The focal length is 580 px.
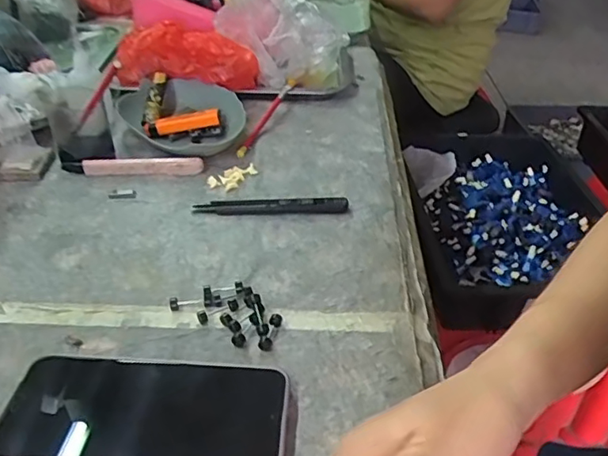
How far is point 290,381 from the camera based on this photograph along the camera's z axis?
0.365m

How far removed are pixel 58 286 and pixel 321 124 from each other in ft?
1.113

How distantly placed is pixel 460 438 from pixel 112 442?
196 millimetres

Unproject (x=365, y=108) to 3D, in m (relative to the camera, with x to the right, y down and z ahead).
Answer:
(0.074, -0.144, 0.693)

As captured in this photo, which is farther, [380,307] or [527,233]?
[527,233]

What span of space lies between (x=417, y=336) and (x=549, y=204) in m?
0.648

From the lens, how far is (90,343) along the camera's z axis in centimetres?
39.2

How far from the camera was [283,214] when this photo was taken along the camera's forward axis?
513 mm

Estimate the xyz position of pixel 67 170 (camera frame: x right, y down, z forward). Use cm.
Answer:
(-23.5, -5.7, 57.3)

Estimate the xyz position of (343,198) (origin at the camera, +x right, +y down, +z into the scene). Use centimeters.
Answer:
(3.6, -2.7, 52.4)

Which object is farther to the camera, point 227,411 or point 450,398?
point 227,411

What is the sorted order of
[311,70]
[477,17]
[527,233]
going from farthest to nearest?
[477,17] > [527,233] > [311,70]

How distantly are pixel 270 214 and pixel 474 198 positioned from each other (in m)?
0.521

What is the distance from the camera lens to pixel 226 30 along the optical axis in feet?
2.231

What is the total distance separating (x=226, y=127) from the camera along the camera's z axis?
634 millimetres

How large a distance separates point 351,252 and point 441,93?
0.812 meters

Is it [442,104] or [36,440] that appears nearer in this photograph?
[36,440]

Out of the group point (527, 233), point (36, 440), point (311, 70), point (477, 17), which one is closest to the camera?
point (36, 440)

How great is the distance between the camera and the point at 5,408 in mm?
345

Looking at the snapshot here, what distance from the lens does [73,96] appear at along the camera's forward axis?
2.000ft

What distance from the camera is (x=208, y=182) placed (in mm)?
555

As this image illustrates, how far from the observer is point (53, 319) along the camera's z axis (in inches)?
16.25

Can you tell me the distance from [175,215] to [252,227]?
7.3cm
